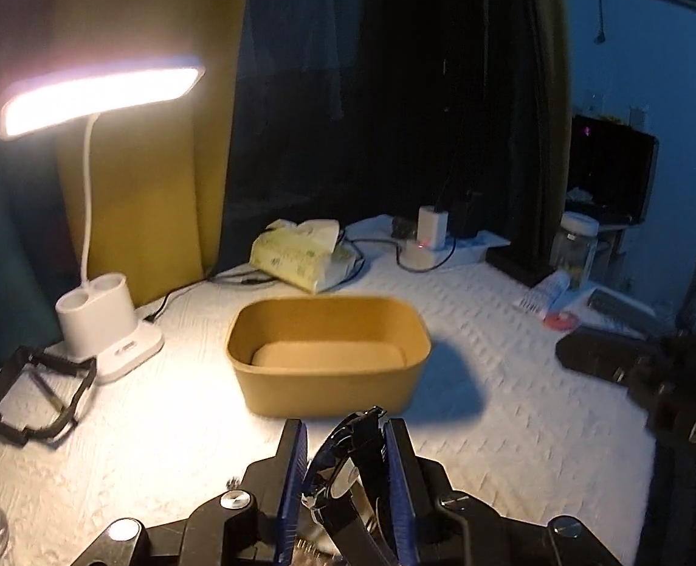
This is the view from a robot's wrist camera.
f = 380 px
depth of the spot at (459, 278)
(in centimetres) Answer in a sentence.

From the lens, the spot at (459, 278) is about 54 cm away.

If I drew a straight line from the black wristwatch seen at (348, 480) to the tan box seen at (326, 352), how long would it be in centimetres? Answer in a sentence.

The segment joining the black wristwatch seen at (348, 480) and the tan box seen at (326, 352) has a length of 25 cm.

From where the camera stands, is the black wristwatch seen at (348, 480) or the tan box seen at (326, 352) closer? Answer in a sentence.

Comparing the black wristwatch seen at (348, 480) with the tan box seen at (326, 352), the nearer to the camera is the black wristwatch.

